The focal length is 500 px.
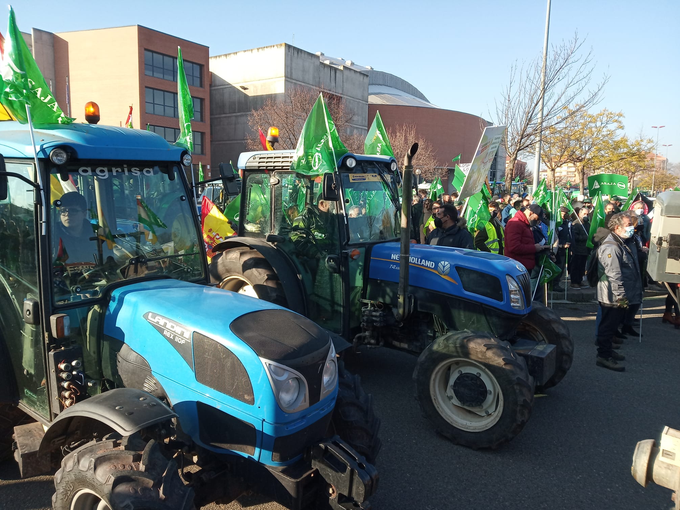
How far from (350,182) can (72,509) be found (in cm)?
373

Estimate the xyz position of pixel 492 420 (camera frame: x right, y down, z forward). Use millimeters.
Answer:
(1331, 1451, 4329)

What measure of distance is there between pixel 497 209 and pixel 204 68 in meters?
36.7

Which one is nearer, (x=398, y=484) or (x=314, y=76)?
(x=398, y=484)

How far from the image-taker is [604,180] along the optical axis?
12.5 m

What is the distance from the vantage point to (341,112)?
28562 mm

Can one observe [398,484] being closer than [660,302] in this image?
Yes

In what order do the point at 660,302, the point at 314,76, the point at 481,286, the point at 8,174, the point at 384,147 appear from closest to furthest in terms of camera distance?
the point at 8,174
the point at 481,286
the point at 384,147
the point at 660,302
the point at 314,76

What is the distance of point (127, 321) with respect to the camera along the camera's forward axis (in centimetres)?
302

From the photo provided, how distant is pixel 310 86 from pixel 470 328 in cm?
4288

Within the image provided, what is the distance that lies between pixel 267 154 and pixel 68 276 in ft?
10.2

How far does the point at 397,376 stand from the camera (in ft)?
19.5

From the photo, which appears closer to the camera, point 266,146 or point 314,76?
point 266,146

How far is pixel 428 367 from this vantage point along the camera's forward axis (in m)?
4.51

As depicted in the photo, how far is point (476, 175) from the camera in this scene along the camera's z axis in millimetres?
7626

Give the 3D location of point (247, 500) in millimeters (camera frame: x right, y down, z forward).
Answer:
(-602, 1604, 3232)

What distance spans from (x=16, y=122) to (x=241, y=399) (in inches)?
107

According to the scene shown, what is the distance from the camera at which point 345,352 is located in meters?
6.48

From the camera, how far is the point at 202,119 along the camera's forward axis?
138ft

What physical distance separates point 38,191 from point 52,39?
142ft

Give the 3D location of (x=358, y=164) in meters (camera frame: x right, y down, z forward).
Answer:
(0.20, -0.98, 5.39)

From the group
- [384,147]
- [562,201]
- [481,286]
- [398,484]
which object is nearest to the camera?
[398,484]

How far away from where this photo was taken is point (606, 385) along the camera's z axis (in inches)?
230
